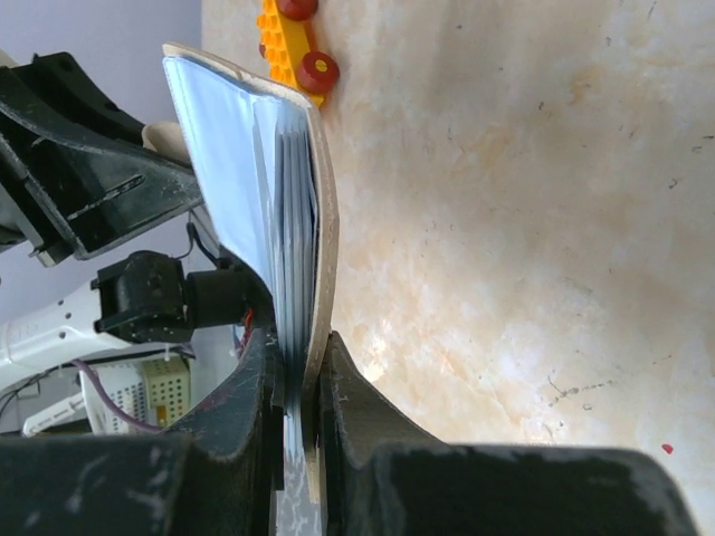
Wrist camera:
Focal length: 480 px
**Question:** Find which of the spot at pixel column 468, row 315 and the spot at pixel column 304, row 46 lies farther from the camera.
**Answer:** the spot at pixel column 304, row 46

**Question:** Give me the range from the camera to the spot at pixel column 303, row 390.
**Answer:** roughly 0.112 m

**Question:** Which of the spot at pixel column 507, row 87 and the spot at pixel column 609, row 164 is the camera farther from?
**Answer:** the spot at pixel column 507, row 87

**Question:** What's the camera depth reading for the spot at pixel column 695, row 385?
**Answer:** roughly 0.162 m

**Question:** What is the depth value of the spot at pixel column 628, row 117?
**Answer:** roughly 0.172 m

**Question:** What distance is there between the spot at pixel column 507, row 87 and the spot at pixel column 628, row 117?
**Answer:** roughly 0.057 m

